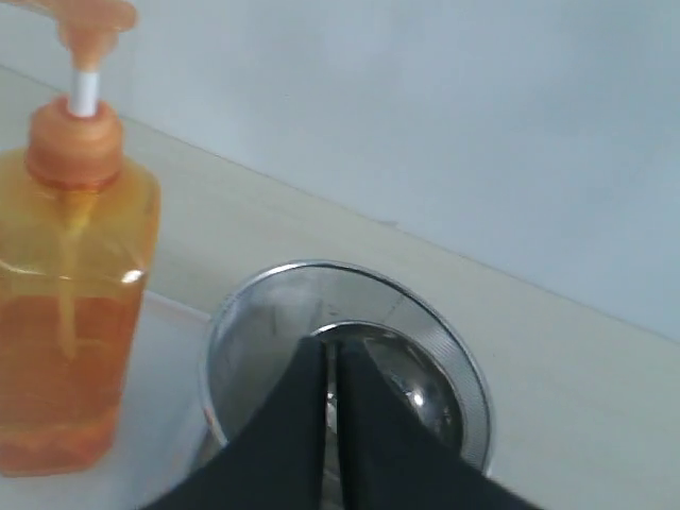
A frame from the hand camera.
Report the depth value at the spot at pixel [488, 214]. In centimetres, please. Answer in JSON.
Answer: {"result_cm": 61.6}
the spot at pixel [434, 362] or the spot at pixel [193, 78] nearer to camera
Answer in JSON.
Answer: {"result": "spot at pixel [434, 362]"}
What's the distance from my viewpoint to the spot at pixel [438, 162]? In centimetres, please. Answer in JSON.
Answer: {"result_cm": 58.9}
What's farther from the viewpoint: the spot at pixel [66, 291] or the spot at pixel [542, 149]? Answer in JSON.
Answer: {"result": "spot at pixel [542, 149]"}
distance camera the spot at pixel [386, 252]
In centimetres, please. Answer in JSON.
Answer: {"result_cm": 62.0}
